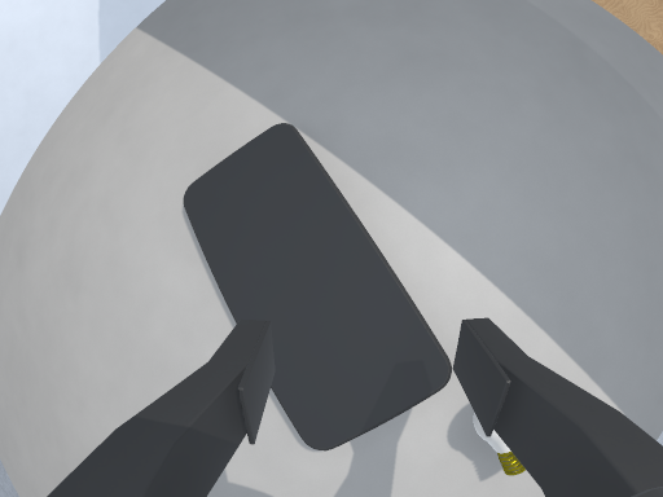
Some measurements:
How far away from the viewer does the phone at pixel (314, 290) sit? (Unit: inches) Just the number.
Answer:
5.7
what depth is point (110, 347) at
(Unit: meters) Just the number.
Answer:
0.170
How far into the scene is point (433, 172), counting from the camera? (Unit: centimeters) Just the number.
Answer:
15.4
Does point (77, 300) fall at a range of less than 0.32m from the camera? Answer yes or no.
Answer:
Yes.
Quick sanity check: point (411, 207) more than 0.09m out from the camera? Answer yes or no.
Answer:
Yes.
